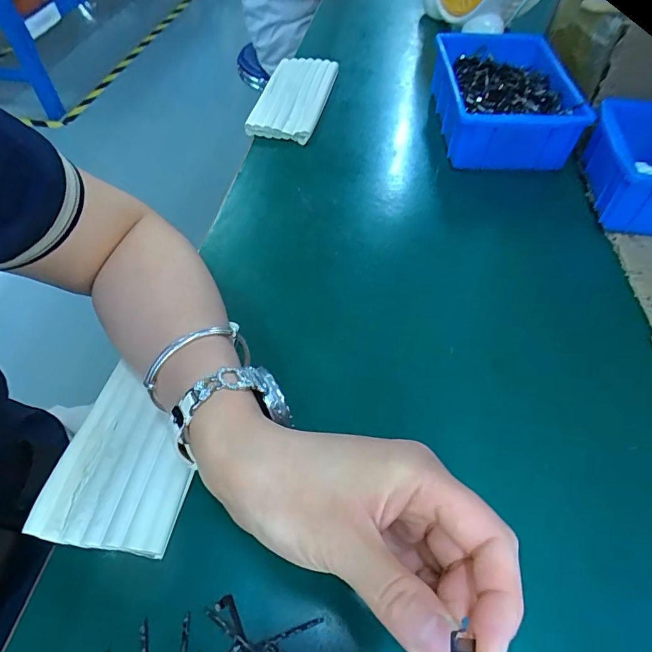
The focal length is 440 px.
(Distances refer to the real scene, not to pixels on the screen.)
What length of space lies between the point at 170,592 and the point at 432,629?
0.161 meters

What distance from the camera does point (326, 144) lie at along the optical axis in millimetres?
522

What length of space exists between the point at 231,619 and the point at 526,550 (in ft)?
0.575

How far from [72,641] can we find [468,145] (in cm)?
50.0

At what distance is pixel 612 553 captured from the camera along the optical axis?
0.865ft

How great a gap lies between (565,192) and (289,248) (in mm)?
293

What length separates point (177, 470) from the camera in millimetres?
273

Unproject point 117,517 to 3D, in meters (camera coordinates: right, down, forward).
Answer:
(-0.119, 0.110, 0.255)

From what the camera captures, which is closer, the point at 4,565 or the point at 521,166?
the point at 4,565

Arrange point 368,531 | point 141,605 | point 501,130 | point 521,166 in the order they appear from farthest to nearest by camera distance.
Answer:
point 521,166 > point 501,130 > point 141,605 > point 368,531

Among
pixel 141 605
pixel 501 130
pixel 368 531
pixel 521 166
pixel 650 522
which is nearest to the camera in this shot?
pixel 368 531

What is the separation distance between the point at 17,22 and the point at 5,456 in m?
2.482

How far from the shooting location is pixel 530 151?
458 millimetres

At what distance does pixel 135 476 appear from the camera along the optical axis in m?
0.272

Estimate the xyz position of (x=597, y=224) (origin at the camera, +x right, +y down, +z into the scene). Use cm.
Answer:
(25.8, -9.7, 42.3)

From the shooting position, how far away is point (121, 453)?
28.2 cm

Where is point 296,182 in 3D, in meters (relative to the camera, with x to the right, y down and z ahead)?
(-0.031, -0.152, 0.472)

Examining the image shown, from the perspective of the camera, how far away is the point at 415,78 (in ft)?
1.981

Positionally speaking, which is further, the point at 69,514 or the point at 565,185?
the point at 565,185

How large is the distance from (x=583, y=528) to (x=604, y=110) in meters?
0.386

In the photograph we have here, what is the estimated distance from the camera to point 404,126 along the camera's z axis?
1.787ft

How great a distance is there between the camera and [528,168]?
0.477 metres
